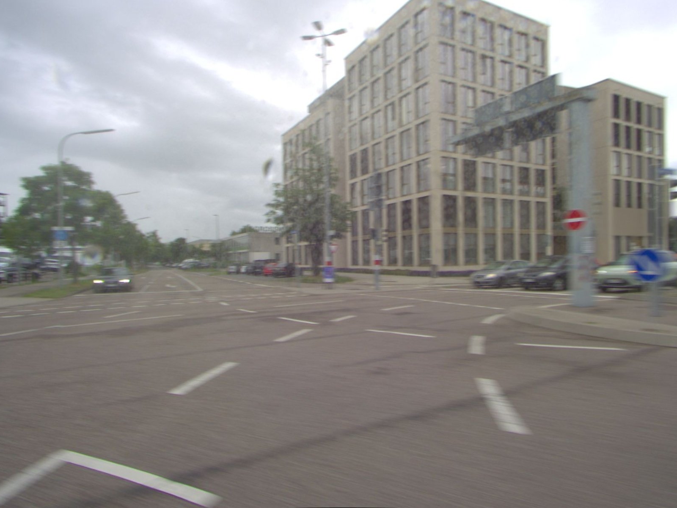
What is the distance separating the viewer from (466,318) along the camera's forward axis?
393 inches

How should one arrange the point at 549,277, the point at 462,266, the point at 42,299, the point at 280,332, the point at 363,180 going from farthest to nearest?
1. the point at 363,180
2. the point at 462,266
3. the point at 42,299
4. the point at 549,277
5. the point at 280,332

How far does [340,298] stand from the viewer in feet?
55.7

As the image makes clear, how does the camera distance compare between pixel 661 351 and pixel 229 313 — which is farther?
pixel 229 313

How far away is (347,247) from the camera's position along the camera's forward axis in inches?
2128

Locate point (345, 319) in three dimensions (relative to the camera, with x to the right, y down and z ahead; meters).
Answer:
(0.19, 1.56, 10.19)

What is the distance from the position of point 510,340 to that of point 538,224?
43.6 metres

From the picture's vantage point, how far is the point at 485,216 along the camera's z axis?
4275 centimetres

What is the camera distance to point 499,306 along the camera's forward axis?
12429mm

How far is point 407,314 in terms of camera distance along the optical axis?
11.1 metres

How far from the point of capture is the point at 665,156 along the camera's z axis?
59.3m

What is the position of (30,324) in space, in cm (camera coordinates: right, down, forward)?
(-764, 169, 1037)

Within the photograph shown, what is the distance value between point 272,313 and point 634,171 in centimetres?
6145

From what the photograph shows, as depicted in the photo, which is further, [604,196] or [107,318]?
[604,196]

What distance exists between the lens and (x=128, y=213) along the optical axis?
51.4m

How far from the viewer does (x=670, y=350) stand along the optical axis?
655cm

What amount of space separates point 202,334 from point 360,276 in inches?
1231

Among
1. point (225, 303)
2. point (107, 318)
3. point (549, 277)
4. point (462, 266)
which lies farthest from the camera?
point (462, 266)

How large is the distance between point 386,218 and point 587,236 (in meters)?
35.1

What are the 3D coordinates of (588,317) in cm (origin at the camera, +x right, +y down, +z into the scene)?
(543, 132, 892)

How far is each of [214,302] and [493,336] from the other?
11.1m

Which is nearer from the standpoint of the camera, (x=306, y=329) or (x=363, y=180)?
(x=306, y=329)

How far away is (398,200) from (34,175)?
31.2 metres
